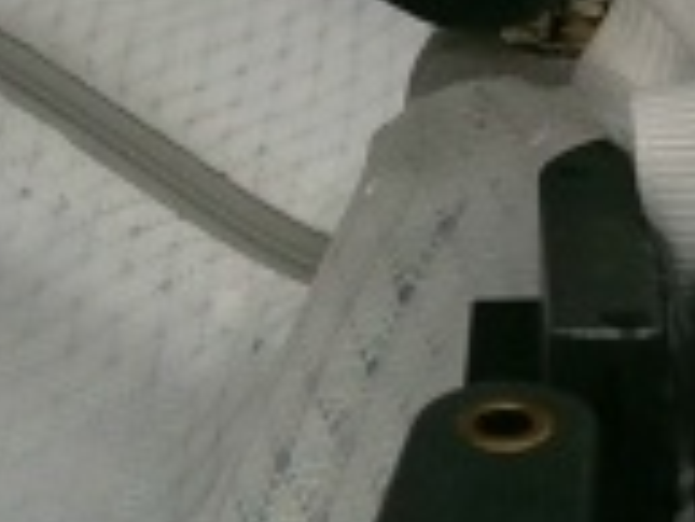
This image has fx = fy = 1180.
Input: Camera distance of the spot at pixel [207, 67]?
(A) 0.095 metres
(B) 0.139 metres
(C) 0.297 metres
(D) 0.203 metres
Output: D
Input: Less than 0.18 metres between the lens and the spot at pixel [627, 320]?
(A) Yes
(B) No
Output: A
